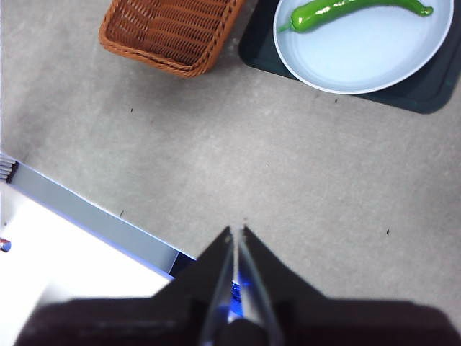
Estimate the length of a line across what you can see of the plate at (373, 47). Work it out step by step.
Physical size ≈ 18.1 cm
Opposite edges: (276, 47), (439, 47)
Size in pixels = 439 − 276 = 163 px
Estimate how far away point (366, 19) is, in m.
0.406
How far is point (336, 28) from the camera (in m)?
0.416
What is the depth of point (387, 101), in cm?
38.1
